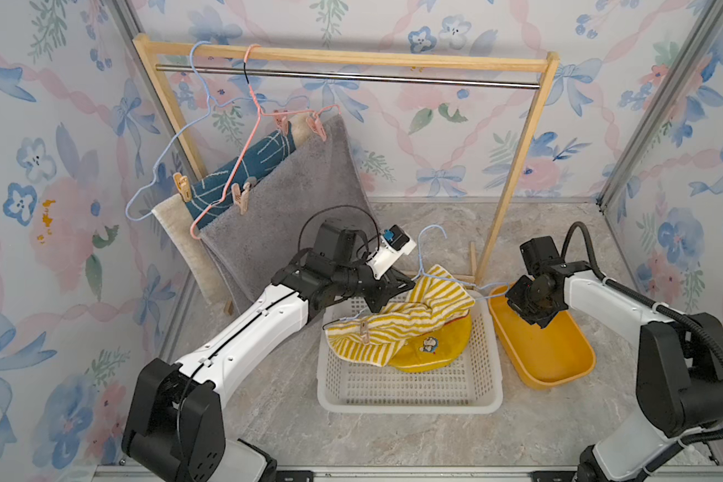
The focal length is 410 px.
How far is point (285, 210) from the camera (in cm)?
80.8
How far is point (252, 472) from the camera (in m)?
0.626
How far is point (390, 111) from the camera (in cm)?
104.9
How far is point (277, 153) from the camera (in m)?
0.819
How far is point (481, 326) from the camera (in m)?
0.887
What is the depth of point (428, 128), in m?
1.086
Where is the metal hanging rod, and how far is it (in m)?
(174, 67), 0.632 m
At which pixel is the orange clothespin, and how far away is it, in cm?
(181, 182), 66.6 cm
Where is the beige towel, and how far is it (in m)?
(175, 216), 0.713 m
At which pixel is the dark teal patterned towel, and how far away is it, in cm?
(210, 192), 73.1 cm
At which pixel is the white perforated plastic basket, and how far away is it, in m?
(472, 382), 0.875 m
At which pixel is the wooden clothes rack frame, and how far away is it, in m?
(146, 47), 0.603 m
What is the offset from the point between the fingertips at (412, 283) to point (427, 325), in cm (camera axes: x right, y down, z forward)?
3.1, 8.3, 2.1
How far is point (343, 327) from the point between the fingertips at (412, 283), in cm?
15.8
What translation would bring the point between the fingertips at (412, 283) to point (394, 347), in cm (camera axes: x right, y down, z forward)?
-3.2, 14.0, 7.1
